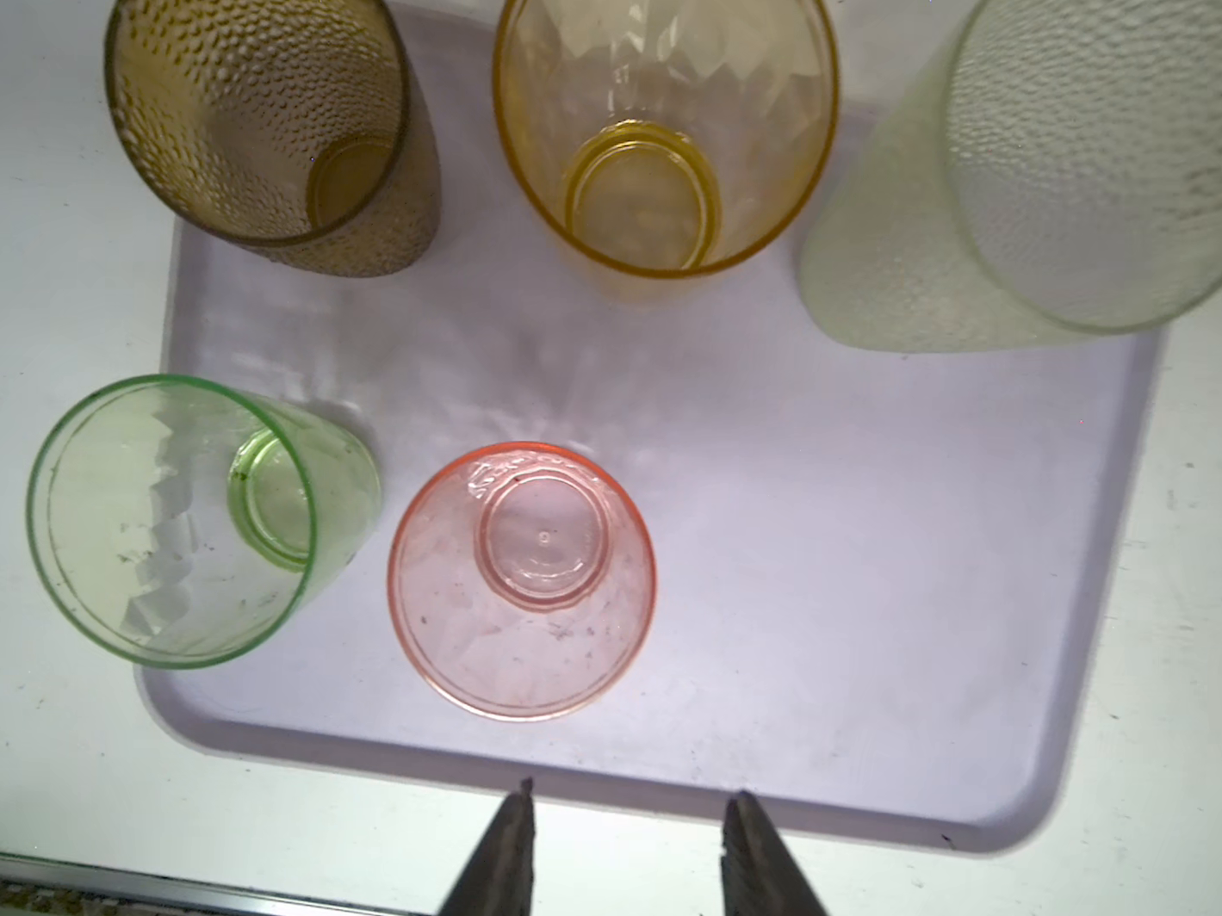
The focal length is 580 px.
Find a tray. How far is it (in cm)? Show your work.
Location: (883, 504)
Edges: (165, 360), (1125, 493)
Size in the image = √((1125 − 165)² + (493 − 360)²) = 969 px
Real size ≈ 39.0 cm
Depth = focal length × real size / size in the image = 580 × 39.0 / 969 = 23.3 cm
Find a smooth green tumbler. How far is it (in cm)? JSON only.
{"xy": [201, 497], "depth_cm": 21.1}
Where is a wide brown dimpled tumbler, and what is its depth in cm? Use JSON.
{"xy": [263, 95], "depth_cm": 18.3}
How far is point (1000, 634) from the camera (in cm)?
25.0
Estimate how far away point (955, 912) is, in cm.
26.6
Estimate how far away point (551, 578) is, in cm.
23.4
